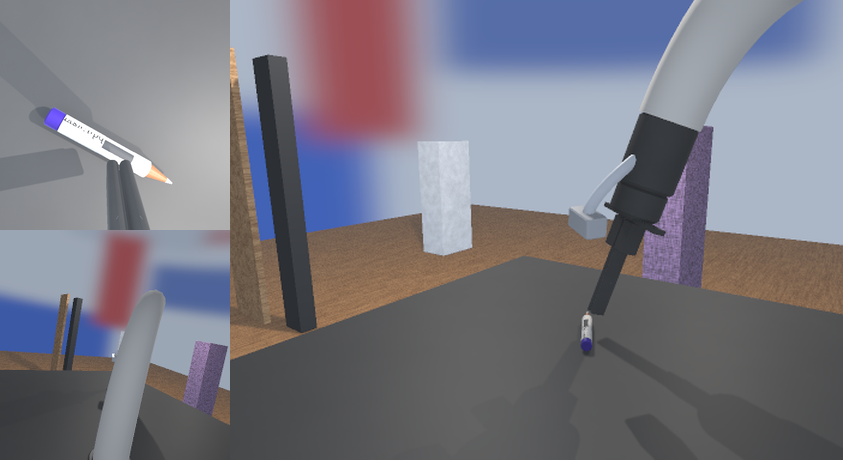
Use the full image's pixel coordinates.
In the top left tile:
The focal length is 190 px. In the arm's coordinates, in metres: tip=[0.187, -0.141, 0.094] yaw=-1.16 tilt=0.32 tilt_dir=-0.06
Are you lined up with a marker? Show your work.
Marker: at (101, 144)
Going straight down, the gripper lands at: (109, 165)
Error right in the image: about -0.008 m
Error up in the image: about 0.016 m
Image right, in the arm's axes = (cos(yaw), sin(yaw)) = (cos(-1.16), sin(-1.16)) = (0.399, -0.917)
Image up, in the arm's axes = (-sin(yaw), cos(yaw)) = (0.917, 0.399)
Move = error right * image right + error up * image up = -0.008 * (0.399, -0.917) + 0.016 * (0.917, 0.399) = (0.011, 0.014) m
Goal = tip + move = (0.187, -0.141) + (0.011, 0.014) = (0.198, -0.127) m
Distance to move = sqrt(0.011^2 + 0.014^2) = 0.018 m
Lined up (within 0.02 m)? 0.018 < 0.02, so yes
